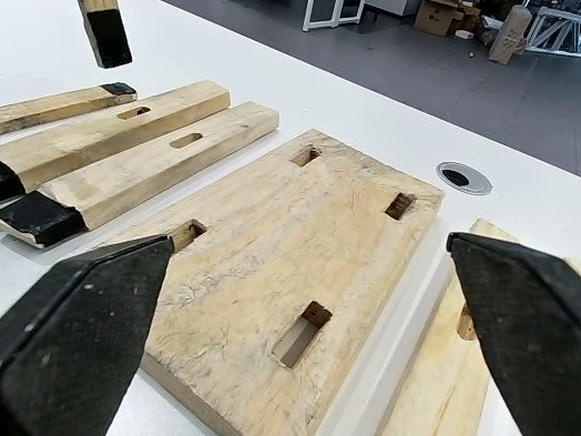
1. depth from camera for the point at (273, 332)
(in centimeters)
Approximately 16.4 cm.
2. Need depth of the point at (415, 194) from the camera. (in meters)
Approximately 0.271 m.
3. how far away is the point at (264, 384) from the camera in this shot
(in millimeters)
Approximately 145 mm.
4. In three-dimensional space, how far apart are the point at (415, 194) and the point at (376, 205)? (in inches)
Approximately 1.7 in.
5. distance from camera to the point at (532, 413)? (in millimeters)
Approximately 59 mm.
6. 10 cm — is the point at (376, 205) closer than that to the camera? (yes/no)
No.
